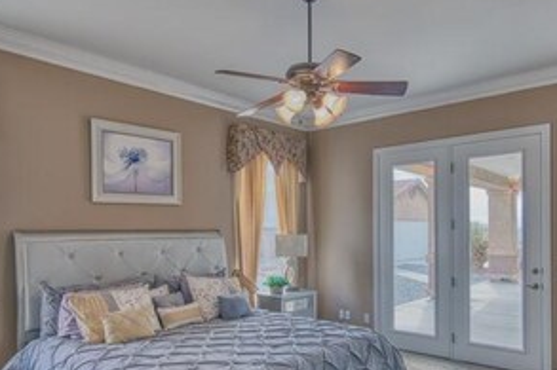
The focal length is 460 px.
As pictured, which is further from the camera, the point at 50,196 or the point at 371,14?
the point at 50,196

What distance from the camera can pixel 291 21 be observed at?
3.44 meters

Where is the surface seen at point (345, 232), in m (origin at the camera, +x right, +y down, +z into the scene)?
(0.87, 0.63, 5.73)

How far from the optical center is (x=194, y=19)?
11.4 feet

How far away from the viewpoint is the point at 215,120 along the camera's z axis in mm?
5200

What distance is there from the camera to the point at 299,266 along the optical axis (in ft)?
19.5

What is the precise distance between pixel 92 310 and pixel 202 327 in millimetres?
808

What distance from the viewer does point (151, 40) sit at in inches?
152

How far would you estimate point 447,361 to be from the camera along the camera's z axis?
4.61 meters

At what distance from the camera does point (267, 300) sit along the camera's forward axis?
504 cm

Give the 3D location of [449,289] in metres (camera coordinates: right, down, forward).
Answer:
(1.85, 1.14, 4.70)

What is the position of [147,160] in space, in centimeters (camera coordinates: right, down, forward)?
(-122, -20, 457)

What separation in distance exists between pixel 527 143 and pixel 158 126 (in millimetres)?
3587

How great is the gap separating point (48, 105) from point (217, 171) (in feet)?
5.68

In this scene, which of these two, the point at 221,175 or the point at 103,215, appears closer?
the point at 103,215

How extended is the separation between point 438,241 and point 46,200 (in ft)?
12.4

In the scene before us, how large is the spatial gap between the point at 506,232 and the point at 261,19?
9.97 ft

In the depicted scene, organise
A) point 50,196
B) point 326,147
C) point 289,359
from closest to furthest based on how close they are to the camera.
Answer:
point 289,359 → point 50,196 → point 326,147

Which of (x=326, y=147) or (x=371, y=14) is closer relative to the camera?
(x=371, y=14)

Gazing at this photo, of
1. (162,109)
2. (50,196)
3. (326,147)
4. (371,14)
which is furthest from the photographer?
(326,147)

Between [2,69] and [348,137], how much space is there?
141 inches

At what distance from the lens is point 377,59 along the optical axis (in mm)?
4038

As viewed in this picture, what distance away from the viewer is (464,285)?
4590 mm
